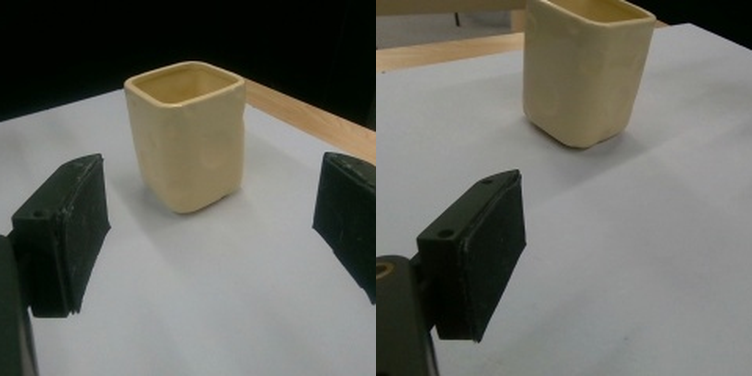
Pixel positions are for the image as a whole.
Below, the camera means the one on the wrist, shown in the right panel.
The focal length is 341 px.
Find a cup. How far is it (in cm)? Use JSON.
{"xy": [586, 71], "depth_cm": 25.0}
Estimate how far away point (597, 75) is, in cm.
25.3
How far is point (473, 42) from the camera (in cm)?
48.2
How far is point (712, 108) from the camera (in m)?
0.43
